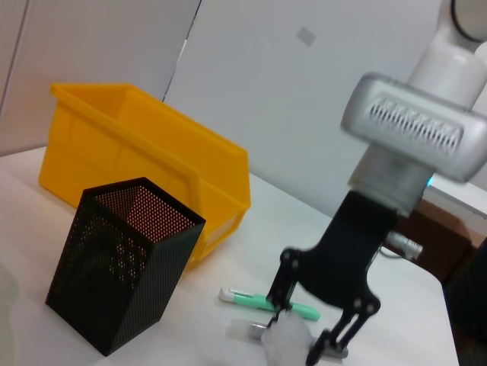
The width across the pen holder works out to 9.8 cm.
